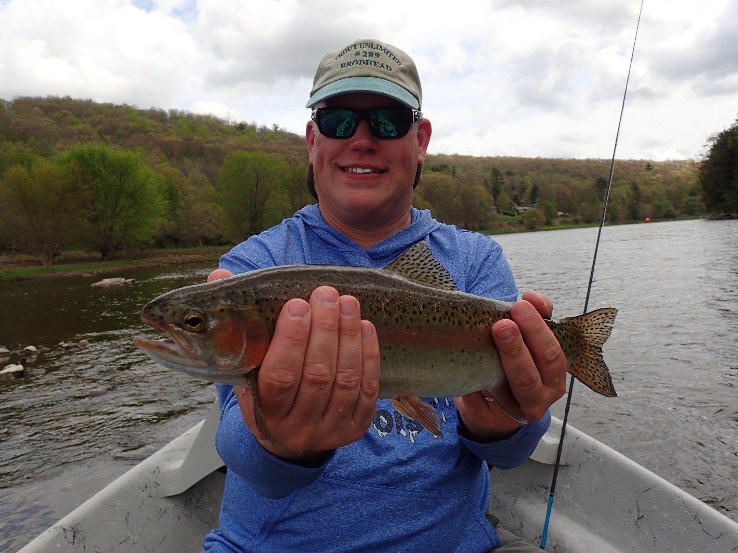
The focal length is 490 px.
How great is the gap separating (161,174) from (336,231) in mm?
63456

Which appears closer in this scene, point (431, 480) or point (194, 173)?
point (431, 480)

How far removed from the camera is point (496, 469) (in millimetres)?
4583

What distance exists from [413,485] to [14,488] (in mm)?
7085

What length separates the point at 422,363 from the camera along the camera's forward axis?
2.32 metres

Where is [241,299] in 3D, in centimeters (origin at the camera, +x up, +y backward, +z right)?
(-10, -206, -54)

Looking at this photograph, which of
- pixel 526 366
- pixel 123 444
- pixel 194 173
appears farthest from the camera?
pixel 194 173

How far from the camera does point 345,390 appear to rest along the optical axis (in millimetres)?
2001

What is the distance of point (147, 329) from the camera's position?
1650 centimetres

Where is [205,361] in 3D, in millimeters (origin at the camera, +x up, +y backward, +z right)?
(-343, -1963, -660)

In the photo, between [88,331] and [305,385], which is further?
[88,331]

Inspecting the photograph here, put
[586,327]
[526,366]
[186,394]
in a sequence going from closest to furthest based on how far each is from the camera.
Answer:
[526,366] < [586,327] < [186,394]

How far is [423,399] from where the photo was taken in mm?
2895

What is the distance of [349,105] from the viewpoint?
305cm

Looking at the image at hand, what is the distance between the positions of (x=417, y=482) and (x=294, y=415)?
0.89 m

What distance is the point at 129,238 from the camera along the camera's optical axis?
4737 centimetres

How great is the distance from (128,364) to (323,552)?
12276mm

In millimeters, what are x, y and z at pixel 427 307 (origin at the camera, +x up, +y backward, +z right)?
(-148, -2380, 282)

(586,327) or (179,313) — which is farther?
(586,327)

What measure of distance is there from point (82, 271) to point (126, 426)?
34552mm

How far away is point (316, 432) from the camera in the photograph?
2.06 m

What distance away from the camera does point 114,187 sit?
47.1 metres

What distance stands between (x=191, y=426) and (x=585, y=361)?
792 cm
